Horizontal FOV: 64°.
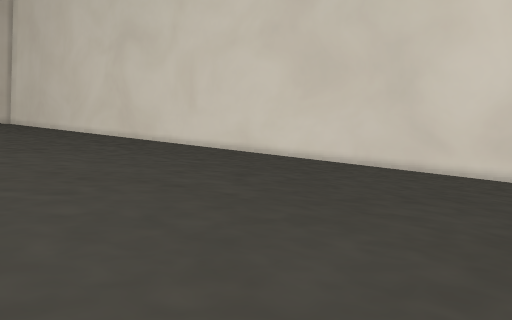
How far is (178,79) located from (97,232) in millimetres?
1872

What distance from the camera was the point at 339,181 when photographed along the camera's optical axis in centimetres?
100.5

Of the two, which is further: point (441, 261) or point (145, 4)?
point (145, 4)

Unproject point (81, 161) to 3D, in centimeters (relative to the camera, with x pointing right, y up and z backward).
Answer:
(-44.3, -0.4, -103.5)

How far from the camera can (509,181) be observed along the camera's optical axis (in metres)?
1.313

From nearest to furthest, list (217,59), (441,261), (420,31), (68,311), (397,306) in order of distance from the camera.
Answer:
1. (68,311)
2. (397,306)
3. (441,261)
4. (420,31)
5. (217,59)

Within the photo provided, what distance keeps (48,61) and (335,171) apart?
259.7 cm

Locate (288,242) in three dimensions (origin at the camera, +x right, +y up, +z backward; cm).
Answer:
(3.4, -8.7, -42.9)

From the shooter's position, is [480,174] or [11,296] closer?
[11,296]

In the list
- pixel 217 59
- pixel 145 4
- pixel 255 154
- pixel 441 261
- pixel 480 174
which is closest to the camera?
pixel 441 261

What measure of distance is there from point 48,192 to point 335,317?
49.8 cm

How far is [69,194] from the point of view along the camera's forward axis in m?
0.600

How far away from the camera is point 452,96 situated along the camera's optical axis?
1.406 metres

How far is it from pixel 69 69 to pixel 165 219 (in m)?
2.719

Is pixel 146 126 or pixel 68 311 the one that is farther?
pixel 146 126

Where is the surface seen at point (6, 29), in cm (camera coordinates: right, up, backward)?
(-201.1, 105.2, -328.8)

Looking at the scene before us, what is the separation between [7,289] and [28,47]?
3.455 meters

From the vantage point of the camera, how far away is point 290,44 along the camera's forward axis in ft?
5.846

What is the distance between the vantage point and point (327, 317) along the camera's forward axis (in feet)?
0.858

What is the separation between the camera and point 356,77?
1.608 meters

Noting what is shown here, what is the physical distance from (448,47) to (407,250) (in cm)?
120.3

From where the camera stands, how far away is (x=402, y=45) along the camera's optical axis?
59.09 inches

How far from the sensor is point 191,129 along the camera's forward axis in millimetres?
2150
